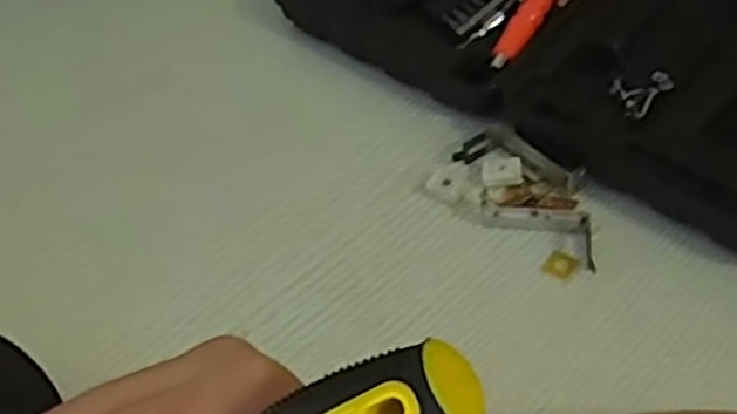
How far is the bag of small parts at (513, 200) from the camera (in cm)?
42.7
